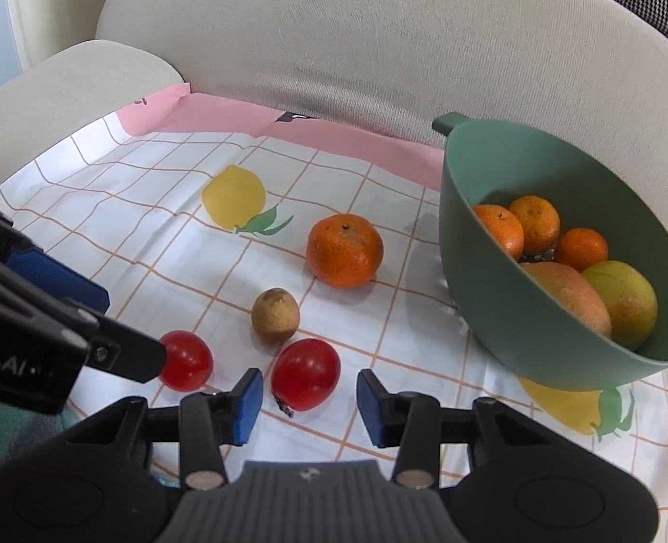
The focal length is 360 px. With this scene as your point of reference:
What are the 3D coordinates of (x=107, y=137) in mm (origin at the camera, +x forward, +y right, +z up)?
(329, -254, 157)

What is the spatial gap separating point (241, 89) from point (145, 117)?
130 millimetres

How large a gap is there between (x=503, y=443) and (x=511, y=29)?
0.413 m

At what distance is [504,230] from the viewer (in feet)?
0.698

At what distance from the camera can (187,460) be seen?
5.9 centimetres

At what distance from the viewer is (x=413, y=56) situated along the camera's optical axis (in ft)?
1.116

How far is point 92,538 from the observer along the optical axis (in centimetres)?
3.2

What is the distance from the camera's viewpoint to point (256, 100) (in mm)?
420

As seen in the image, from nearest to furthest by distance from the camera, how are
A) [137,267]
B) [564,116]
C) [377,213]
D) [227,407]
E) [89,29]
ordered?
[227,407]
[137,267]
[377,213]
[564,116]
[89,29]

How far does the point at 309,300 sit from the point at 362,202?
100 millimetres

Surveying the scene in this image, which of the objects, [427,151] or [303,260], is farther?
[427,151]

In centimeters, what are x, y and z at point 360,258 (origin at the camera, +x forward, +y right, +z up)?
(19.4, 1.4, 0.7)

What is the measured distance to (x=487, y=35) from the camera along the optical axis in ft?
0.999

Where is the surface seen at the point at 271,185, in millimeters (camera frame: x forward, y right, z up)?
(272, -48, 67)

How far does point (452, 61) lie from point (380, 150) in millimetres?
149

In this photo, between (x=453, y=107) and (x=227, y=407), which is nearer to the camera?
(x=227, y=407)

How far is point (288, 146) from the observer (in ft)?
1.010

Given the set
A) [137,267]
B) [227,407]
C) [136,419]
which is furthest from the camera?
[137,267]

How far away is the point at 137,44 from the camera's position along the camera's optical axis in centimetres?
41.9

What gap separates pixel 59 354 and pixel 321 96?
1.322ft

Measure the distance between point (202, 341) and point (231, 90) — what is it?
38.5 centimetres

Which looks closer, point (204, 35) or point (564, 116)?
point (564, 116)

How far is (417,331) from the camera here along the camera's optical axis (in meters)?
0.199
